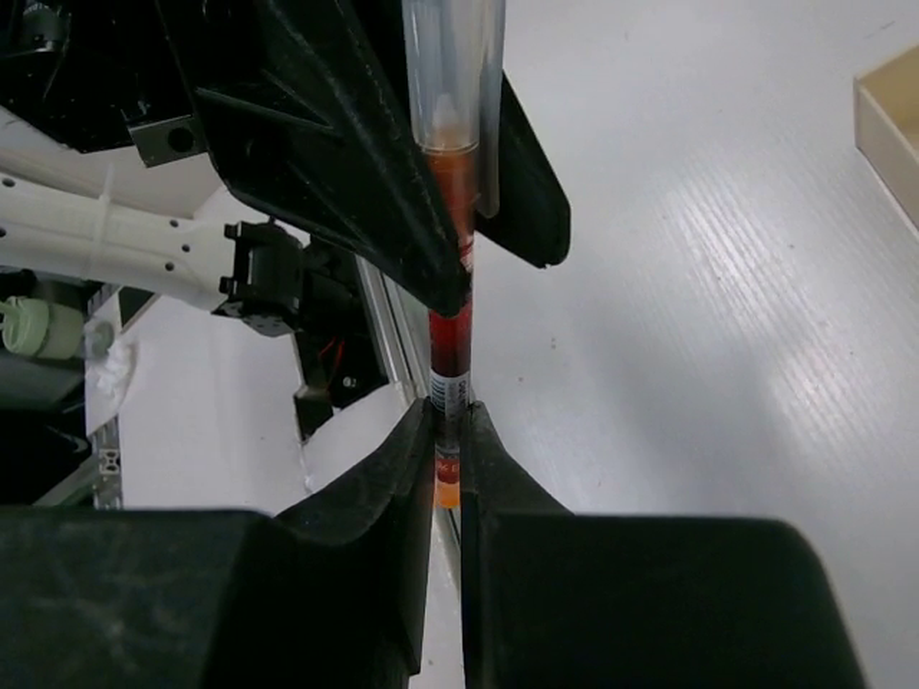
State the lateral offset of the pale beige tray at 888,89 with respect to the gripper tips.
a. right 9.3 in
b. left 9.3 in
a
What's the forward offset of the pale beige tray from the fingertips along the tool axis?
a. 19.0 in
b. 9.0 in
b
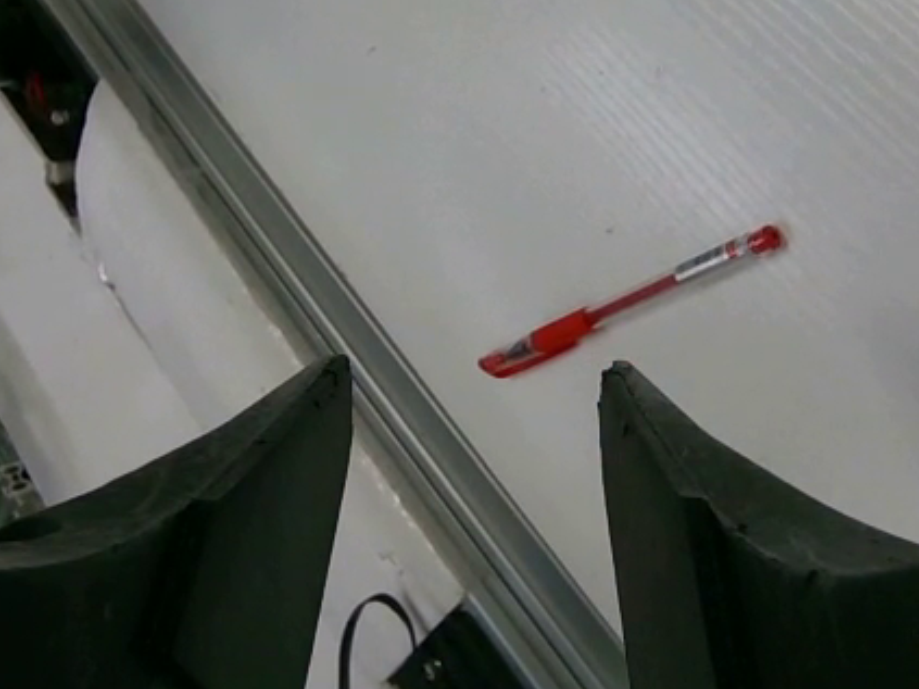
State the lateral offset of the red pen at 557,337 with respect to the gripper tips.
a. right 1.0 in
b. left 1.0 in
a
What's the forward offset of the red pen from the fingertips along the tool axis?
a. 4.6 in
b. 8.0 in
a
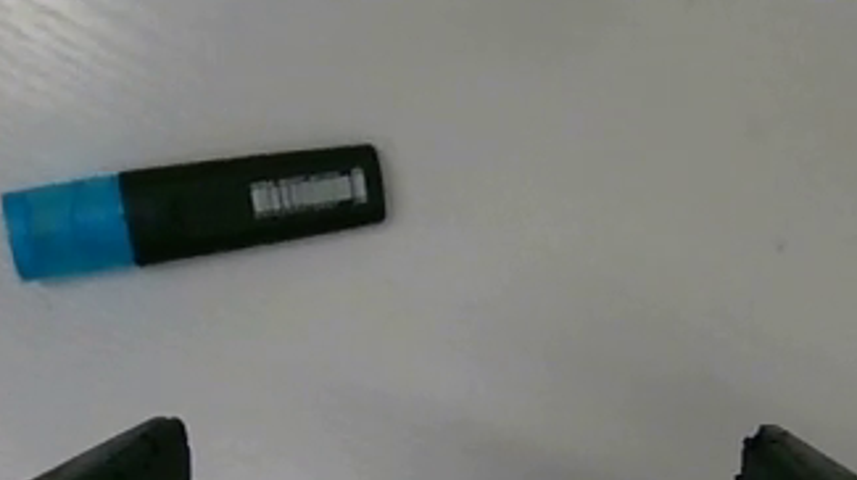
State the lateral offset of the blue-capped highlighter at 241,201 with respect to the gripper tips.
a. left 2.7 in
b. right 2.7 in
a
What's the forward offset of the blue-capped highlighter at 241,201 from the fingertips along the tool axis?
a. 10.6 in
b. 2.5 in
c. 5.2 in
c
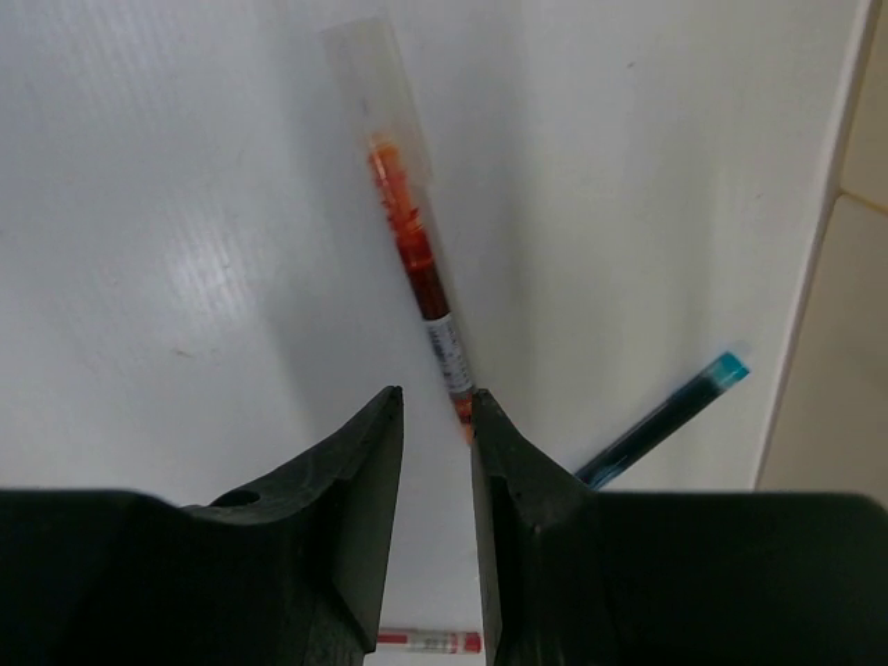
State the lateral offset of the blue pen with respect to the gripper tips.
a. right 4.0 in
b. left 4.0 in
a
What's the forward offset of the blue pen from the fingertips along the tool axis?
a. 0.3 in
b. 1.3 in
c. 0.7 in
b
